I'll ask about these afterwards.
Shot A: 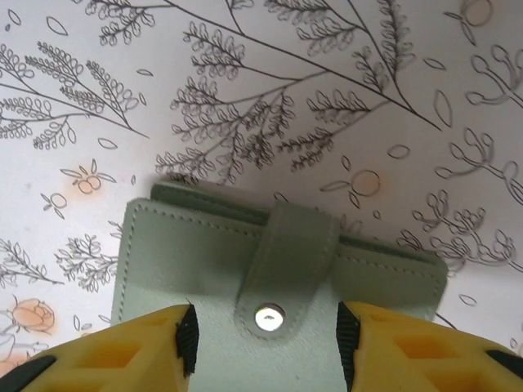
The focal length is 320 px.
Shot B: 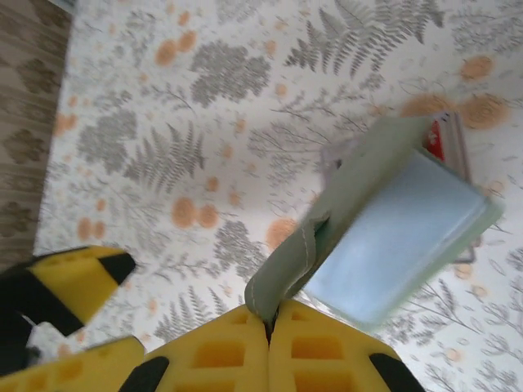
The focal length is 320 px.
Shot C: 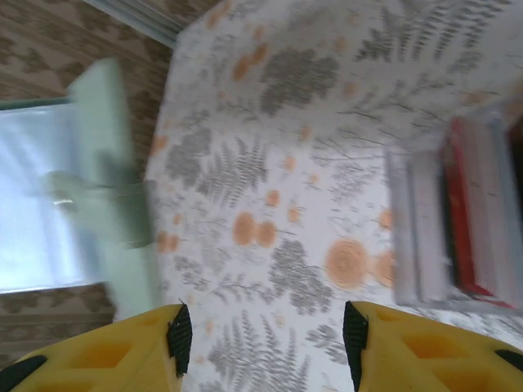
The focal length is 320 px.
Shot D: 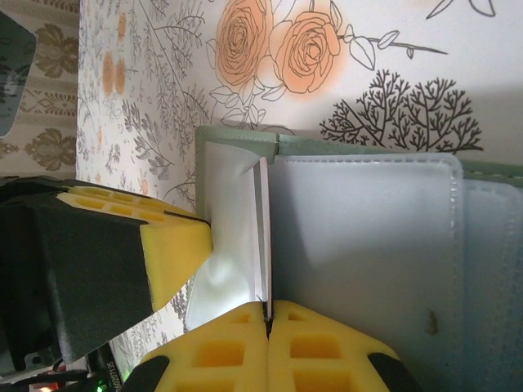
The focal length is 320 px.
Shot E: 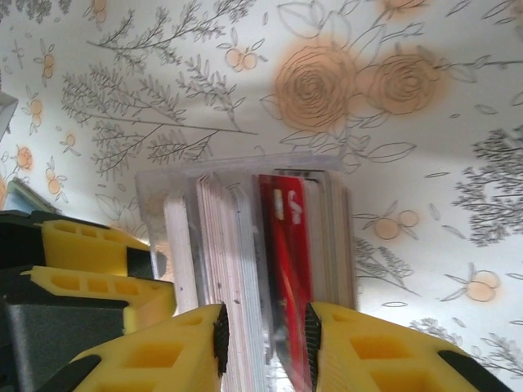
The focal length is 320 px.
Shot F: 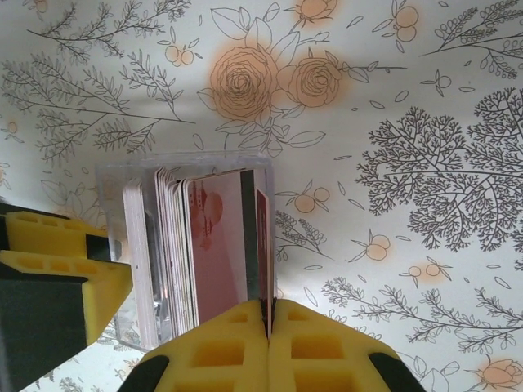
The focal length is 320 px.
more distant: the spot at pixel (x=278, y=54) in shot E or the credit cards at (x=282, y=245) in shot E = The spot at pixel (x=278, y=54) in shot E
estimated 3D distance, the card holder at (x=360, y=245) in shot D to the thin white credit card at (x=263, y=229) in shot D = 1.3 inches
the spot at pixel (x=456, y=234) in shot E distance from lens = 5.6 inches
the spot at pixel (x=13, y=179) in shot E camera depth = 10.4 inches
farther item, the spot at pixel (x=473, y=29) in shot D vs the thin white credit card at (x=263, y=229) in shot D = The thin white credit card at (x=263, y=229) in shot D
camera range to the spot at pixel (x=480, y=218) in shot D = 2.6 inches
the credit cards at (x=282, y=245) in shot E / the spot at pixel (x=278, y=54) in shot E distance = 4.1 inches
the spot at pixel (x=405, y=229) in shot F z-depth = 6.7 inches
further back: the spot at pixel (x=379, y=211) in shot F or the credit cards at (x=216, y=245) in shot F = The spot at pixel (x=379, y=211) in shot F
